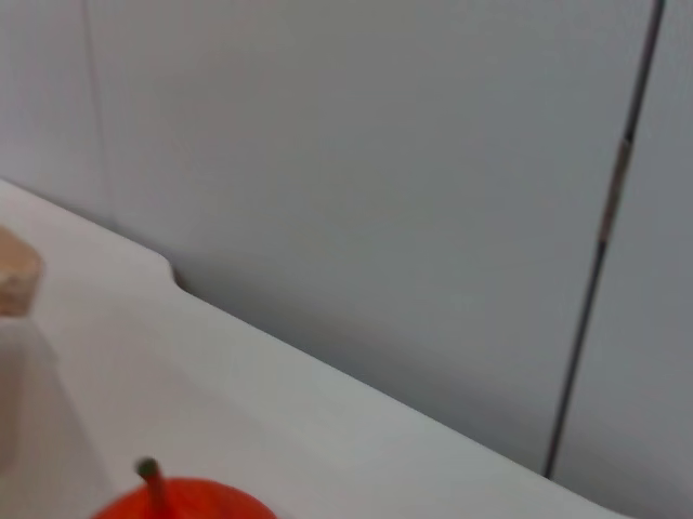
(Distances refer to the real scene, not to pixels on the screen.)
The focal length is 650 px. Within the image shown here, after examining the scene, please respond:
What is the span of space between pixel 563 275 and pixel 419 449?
5.02 inches

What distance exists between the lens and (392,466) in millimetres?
355

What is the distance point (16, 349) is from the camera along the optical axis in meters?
0.44

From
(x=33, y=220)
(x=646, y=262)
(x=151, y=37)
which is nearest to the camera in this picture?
(x=646, y=262)

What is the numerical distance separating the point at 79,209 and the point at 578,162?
1.517ft

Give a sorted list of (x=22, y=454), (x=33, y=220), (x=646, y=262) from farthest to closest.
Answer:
1. (x=33, y=220)
2. (x=22, y=454)
3. (x=646, y=262)

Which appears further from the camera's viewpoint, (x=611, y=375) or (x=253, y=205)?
(x=253, y=205)

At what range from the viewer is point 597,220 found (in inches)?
11.64

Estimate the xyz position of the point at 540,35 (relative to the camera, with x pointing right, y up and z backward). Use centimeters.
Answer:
(7.8, 9.5, -27.7)

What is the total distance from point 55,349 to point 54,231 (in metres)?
0.17

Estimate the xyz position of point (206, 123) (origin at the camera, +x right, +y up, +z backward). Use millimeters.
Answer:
(-99, 92, -442)

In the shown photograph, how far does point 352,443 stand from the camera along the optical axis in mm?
370

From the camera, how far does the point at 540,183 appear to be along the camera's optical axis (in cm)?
30.6

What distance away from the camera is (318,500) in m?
0.33

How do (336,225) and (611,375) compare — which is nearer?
(611,375)

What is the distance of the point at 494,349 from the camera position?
367mm

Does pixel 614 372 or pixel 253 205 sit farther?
pixel 253 205

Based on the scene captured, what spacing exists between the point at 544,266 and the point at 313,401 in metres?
0.16

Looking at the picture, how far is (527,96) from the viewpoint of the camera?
0.29 meters

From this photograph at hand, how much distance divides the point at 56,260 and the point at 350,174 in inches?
11.42

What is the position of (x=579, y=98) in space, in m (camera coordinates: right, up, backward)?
(0.094, 0.068, -0.276)

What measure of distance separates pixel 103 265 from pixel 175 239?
68 millimetres

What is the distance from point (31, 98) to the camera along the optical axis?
1.882 feet
